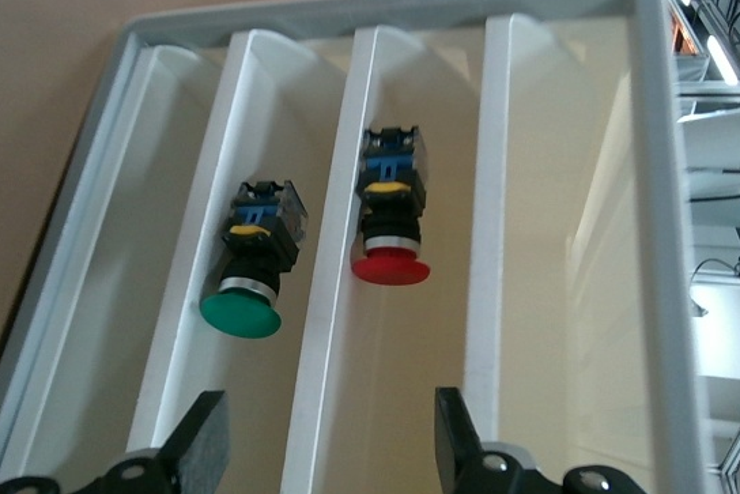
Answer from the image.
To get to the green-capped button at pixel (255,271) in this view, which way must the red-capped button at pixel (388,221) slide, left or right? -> Left.
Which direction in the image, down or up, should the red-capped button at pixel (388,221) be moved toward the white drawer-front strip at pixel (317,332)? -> Down.
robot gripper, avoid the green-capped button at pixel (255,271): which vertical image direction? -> Down.
